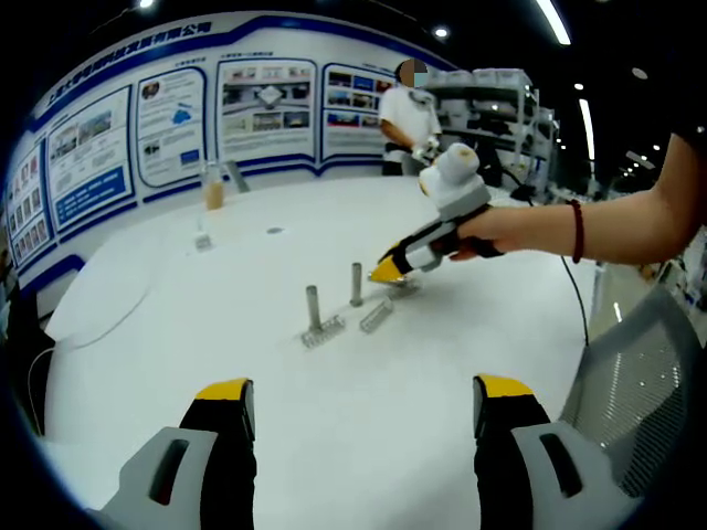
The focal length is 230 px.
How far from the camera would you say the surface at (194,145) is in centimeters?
143 centimetres
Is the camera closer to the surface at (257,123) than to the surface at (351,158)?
yes
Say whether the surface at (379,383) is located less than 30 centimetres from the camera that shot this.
yes
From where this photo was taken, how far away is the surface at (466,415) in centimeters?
16 centimetres
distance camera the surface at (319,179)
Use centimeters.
230 centimetres
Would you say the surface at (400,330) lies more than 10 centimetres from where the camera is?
yes
